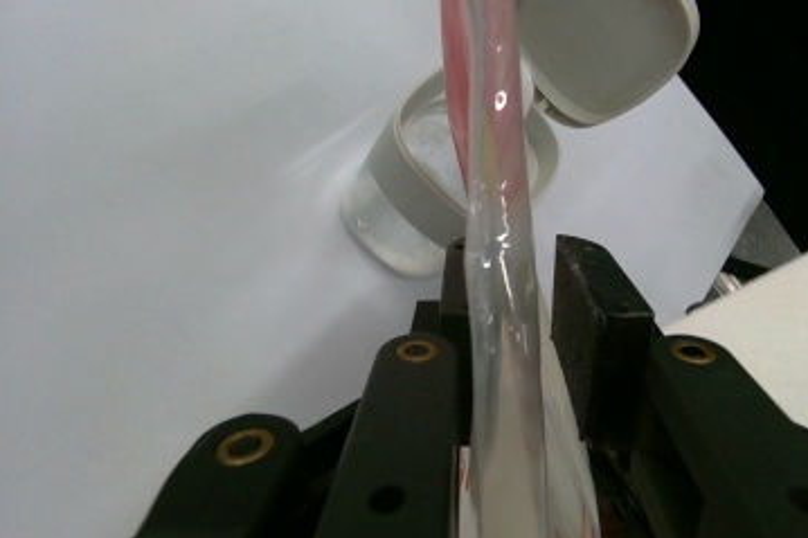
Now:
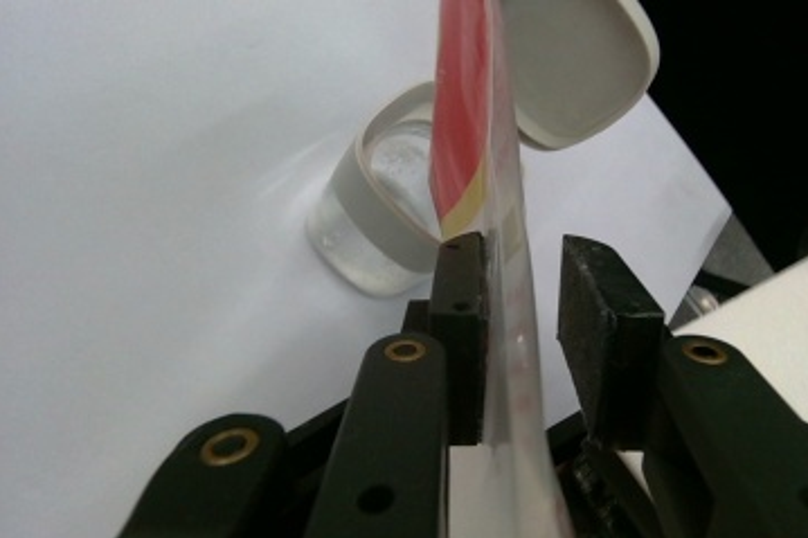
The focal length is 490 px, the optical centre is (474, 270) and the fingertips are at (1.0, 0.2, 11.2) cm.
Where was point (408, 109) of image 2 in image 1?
[438, 89]
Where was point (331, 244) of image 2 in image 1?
[366, 225]
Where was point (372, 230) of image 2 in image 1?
[409, 210]
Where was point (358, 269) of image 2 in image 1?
[394, 250]
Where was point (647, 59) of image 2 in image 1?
[687, 27]
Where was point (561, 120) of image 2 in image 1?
[594, 95]
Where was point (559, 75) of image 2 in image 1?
[594, 49]
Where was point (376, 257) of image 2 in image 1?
[412, 237]
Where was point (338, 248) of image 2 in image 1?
[373, 230]
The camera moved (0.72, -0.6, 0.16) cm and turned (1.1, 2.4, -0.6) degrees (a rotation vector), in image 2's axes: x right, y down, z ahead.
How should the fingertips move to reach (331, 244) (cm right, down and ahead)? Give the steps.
Match in image 1: (366, 225)
Lens distortion: small
Corrected for the turn = (366, 225) rotated by (-1.1, -2.4, 0.6) degrees = (345, 233)
Shift in x = 345 - 331 = 14 px
Pixels from centre = 345 - 474 = -129 px
Depth = (focal length * move right - pixels from centre * move ahead) / shift = (490 * 0.72 - (-129) * 0.16) / 14 = (352.8 - (-20.64)) / 14 = 373.44 / 14 = 26.7 cm
Right of the camera = (x - centre x) * depth / focal length = (331 - 474) * 26.7 / 490 = -7.8 cm
Down from the camera = (y - centre y) * depth / focal length = (244 - 270) * 26.7 / 490 = -1.4 cm
From the fingertips = (right, down, depth) - fingertips = (-7.8, -1.4, 26.7) - (1.0, 0.2, 11.2) = (-8.8, -1.6, 15.5) cm
If I closed now, would that point be between the fingertips? no
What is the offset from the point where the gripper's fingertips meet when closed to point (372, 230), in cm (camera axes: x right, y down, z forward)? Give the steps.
Match in image 1: (409, 210)
Lens distortion: small
Corrected for the turn = (409, 210) rotated by (-1.1, -2.4, 0.6) degrees = (389, 218)
Shift in x = 389 - 372 = 17 px
Pixels from centre = 389 - 474 = -85 px
Depth = (focal length * move right - pixels from centre * move ahead) / shift = (490 * 0.72 - (-85) * 0.16) / 17 = (352.8 - (-13.6)) / 17 = 366.4 / 17 = 21.6 cm
Right of the camera = (x - centre x) * depth / focal length = (372 - 474) * 21.6 / 490 = -4.5 cm
Down from the camera = (y - centre y) * depth / focal length = (230 - 270) * 21.6 / 490 = -1.8 cm
From the fingertips = (right, down, depth) - fingertips = (-4.5, -1.8, 21.6) - (1.0, 0.2, 11.2) = (-5.5, -2.0, 10.4) cm
If I closed now, would that point be between the fingertips? no
